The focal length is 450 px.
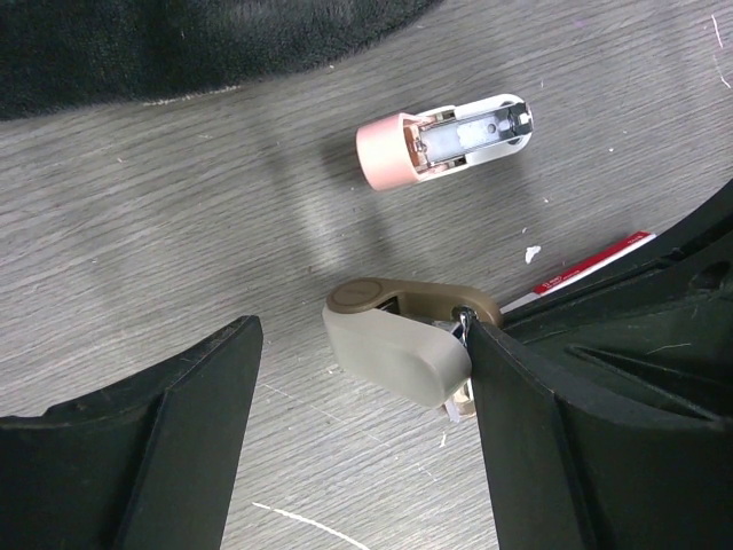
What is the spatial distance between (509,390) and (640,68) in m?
0.209

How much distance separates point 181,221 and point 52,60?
2.79 inches

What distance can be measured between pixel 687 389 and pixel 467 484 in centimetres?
14.2

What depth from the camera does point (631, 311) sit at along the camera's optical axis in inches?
4.82

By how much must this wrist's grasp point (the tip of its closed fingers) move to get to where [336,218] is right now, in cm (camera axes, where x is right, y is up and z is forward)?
(-1.1, 4.3, 5.4)

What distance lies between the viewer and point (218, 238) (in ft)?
0.635

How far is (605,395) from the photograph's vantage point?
0.281 ft

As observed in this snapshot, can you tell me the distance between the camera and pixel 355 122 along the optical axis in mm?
199

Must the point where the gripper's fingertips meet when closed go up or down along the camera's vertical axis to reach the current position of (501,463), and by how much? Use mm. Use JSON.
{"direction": "down", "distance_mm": 29}

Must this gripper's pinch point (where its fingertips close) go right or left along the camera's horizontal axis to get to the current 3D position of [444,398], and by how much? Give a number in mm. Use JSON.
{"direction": "right", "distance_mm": 26}

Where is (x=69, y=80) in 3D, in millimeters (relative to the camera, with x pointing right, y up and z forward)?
(-95, 62, 142)

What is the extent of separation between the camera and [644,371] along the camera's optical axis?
131 mm

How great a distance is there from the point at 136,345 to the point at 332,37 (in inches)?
5.77

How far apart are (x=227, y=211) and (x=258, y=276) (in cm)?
3.1

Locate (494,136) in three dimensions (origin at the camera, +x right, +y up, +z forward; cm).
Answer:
(5.8, 6.3, 20.2)

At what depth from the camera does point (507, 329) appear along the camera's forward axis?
154 mm

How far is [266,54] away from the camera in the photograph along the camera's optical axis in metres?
0.140

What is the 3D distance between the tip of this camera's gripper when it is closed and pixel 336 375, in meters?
0.072

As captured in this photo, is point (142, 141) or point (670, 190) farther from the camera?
point (670, 190)

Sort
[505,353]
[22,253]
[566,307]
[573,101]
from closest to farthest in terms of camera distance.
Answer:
[505,353] → [566,307] → [22,253] → [573,101]

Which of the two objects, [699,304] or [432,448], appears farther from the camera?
[432,448]

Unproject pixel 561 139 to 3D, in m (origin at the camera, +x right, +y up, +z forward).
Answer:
(0.097, 0.068, 0.222)

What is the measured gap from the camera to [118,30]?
0.135 meters

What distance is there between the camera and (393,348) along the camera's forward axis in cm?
14.5

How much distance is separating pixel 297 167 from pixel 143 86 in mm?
68

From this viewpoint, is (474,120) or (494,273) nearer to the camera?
(474,120)

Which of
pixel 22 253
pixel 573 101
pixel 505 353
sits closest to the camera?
pixel 505 353
